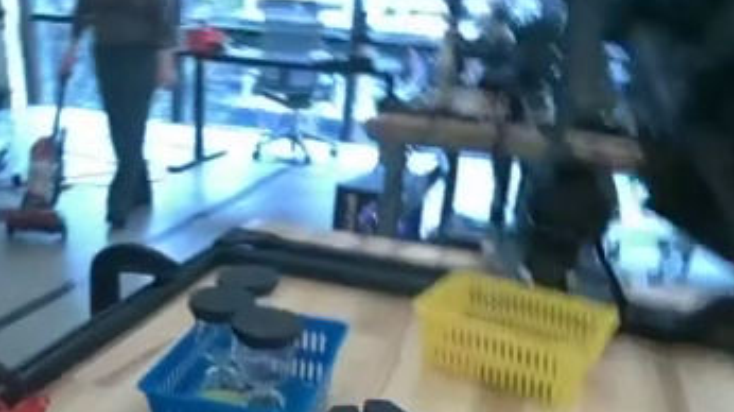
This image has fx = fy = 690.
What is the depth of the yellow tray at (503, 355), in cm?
54.9
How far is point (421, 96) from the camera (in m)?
2.133
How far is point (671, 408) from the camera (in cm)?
56.5
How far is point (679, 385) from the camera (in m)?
0.604
